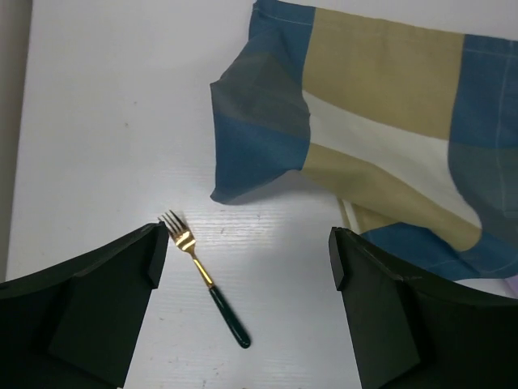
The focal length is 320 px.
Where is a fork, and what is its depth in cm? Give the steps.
Position in the image: (180, 234)
Opposite edges: (166, 212), (250, 342)
Size in pixels = sqrt((250 - 166)^2 + (342 - 212)^2) = 155 px
Real size: about 19.1 cm
Distance from the camera = focal length * real size / size in pixels = 320 * 19.1 / 155 = 39.4 cm
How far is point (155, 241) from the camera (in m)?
0.144
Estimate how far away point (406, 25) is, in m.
0.413
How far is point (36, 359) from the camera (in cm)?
7.0
